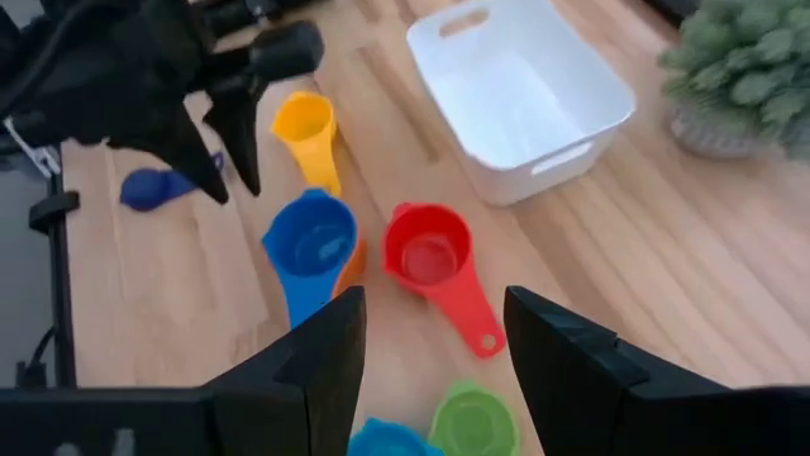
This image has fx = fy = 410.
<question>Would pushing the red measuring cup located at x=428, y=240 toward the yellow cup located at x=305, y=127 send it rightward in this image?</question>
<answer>no</answer>
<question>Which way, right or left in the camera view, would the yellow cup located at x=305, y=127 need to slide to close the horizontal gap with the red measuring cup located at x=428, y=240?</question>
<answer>right</answer>
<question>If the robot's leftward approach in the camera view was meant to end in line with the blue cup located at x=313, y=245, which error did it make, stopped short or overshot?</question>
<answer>stopped short</answer>
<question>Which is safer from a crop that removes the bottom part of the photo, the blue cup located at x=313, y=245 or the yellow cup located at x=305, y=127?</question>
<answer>the yellow cup</answer>
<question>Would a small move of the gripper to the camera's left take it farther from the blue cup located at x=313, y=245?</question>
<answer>no</answer>
